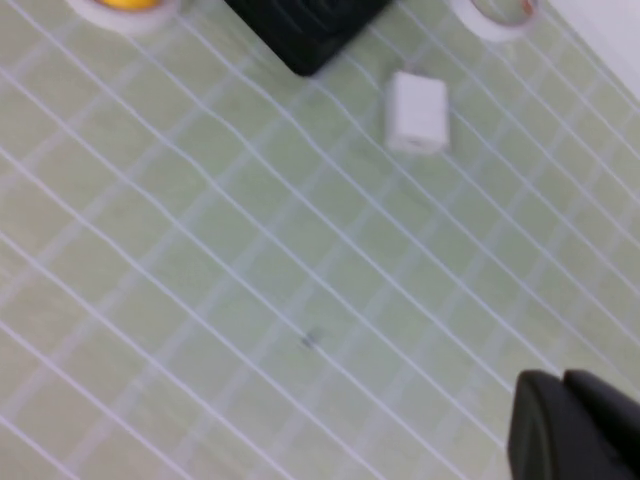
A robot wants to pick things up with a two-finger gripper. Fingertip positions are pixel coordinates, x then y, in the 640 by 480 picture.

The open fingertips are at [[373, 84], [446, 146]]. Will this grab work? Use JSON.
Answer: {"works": true}

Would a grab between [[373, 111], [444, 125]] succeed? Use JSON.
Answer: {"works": true}

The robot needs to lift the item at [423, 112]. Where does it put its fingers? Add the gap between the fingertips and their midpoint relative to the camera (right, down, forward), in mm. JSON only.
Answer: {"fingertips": [[390, 160], [413, 73]], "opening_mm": 84, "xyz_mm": [68, -111, 490]}

